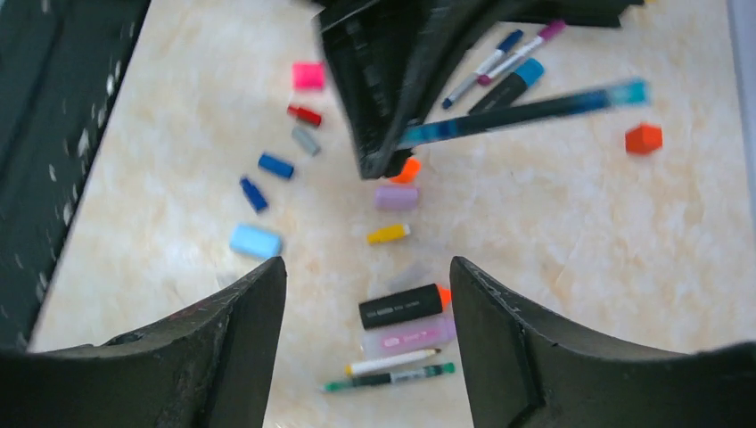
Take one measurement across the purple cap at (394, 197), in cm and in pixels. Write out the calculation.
Physical size ≈ 4.1 cm
Edges: (374, 197), (418, 197)
Size in the image = 418 - 374 = 44 px
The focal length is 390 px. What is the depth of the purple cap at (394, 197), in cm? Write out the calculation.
Depth = focal length · physical size / size in the image = 390 · 4.1 / 44 = 36.3 cm
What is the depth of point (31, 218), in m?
0.321
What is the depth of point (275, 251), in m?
0.337
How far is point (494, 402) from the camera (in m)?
0.097
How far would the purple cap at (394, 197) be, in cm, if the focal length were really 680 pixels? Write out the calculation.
Depth = focal length · physical size / size in the image = 680 · 4.1 / 44 = 63.4 cm
